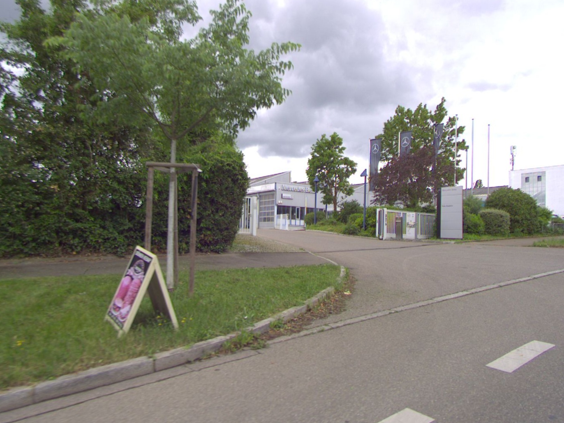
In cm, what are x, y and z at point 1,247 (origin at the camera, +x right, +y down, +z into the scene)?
(-619, 76, 874)

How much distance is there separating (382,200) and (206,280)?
23714 mm

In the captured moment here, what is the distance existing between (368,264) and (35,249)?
8871 millimetres

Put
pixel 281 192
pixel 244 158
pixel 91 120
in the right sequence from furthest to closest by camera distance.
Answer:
pixel 281 192
pixel 244 158
pixel 91 120

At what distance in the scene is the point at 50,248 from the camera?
9.44 meters

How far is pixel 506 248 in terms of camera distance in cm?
1975

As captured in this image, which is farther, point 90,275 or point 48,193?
point 48,193

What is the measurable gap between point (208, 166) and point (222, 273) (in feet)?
13.8

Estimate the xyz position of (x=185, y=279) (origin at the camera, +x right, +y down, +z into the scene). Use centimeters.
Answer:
(-171, 116, 716)

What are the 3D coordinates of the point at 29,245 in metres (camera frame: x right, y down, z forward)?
(-5.79, 0.74, 9.08)

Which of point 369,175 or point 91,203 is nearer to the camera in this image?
point 91,203

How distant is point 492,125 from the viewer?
35.6 m

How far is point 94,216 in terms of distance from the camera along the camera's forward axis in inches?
403

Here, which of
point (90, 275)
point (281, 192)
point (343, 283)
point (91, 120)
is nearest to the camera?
point (91, 120)

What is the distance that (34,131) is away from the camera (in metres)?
9.01

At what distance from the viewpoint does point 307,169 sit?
111 feet

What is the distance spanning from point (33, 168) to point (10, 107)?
1.44m

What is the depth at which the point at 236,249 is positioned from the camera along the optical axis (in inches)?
531

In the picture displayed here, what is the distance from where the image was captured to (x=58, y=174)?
9307mm

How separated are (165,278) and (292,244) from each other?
10.1 m

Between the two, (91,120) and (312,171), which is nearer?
(91,120)

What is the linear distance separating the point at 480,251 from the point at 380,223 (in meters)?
8.01

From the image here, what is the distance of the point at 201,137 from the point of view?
13.1 metres
